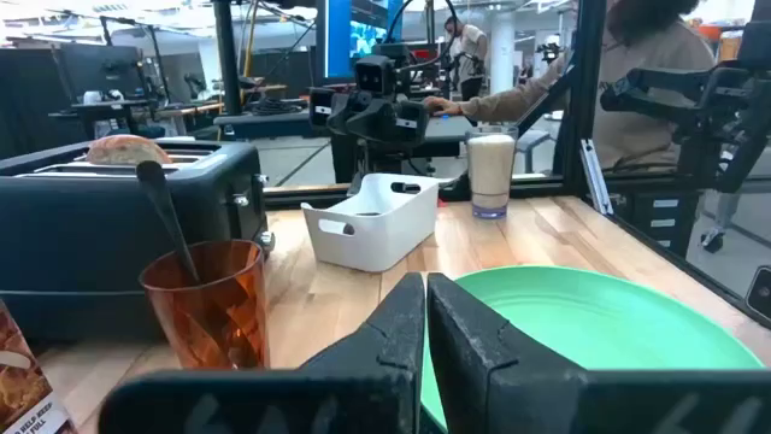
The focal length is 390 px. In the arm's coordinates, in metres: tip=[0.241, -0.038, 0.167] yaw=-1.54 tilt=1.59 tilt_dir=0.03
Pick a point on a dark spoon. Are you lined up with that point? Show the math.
Dark spoon: pixel (163, 217)
Where the gripper would land if lowered straight down: below the image
Offset right in the image ~ -0.204 m
Offset up in the image ~ 0.211 m
Image right, in the arm's axes = (cos(yaw), sin(yaw)) = (cos(-1.54), sin(-1.54)) = (0.031, -1.000)
Image up, in the arm's axes = (-sin(yaw), cos(yaw)) = (1.000, 0.031)
Move = offset right * image right + offset up * image up = -0.204 * (0.031, -1.000) + 0.211 * (1.000, 0.031) = (0.205, 0.211) m
New position = tip + move = (0.241, -0.038) + (0.205, 0.211) = (0.446, 0.173) m
Distance to move = sqrt(0.205**2 + 0.211**2) = 0.294 m
Lined up (within 0.02 m)? 0.294 >= 0.02, so no
